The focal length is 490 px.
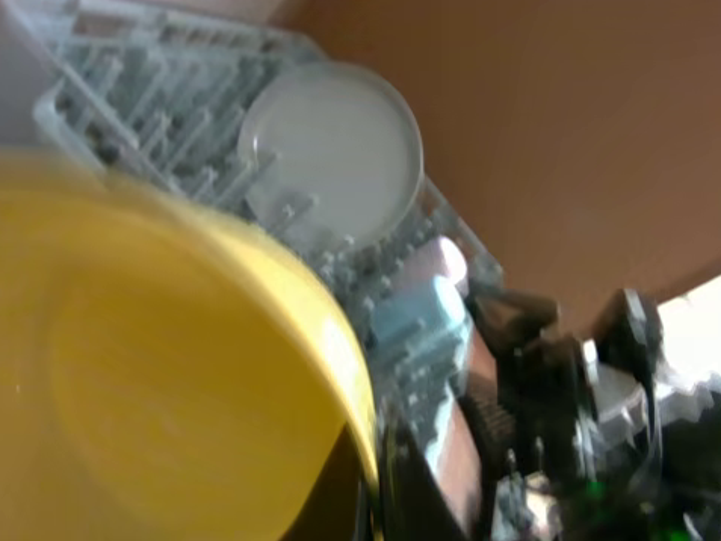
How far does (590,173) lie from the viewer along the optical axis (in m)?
0.788

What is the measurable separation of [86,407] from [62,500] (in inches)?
1.00

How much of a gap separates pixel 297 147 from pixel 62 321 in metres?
0.411

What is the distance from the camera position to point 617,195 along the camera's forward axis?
2.575 ft

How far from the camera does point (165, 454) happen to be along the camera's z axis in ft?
0.465

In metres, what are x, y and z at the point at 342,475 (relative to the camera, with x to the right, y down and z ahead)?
(-0.003, 0.029, 0.070)

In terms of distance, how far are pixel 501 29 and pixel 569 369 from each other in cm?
64.3

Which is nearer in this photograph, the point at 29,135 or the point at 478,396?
the point at 478,396

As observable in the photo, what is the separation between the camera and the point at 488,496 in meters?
0.553

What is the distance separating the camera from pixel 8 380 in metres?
0.132

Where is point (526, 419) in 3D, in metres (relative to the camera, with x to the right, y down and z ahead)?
(0.103, 0.092, 0.298)

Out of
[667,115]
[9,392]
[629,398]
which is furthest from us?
[667,115]

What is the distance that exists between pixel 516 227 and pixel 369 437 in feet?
2.720

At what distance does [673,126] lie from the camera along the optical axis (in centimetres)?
72.8

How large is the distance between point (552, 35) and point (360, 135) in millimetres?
449

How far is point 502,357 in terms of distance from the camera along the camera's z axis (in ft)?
1.254

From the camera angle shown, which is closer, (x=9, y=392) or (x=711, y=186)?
(x=9, y=392)

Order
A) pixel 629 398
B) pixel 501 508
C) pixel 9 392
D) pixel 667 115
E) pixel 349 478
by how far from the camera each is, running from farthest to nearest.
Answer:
pixel 667 115
pixel 501 508
pixel 629 398
pixel 9 392
pixel 349 478

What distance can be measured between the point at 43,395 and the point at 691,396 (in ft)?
1.187

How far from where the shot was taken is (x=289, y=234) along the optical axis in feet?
1.721

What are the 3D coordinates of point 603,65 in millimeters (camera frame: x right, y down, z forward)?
(376, -316, 739)

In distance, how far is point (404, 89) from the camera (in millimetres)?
856

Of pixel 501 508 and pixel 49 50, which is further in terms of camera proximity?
pixel 501 508
